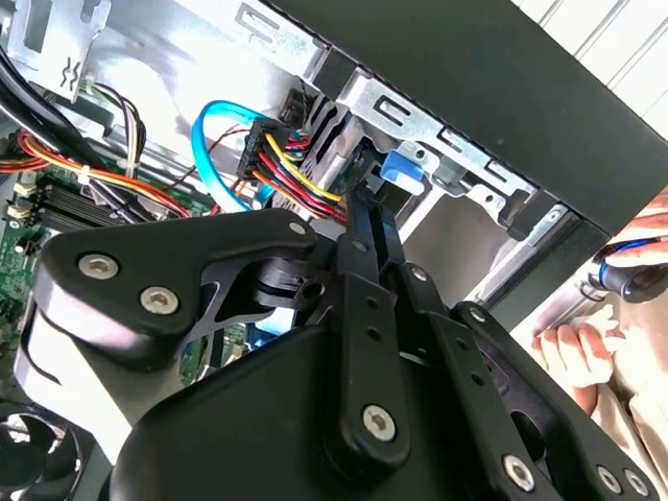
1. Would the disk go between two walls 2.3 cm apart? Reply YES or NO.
YES.
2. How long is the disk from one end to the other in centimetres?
1.7
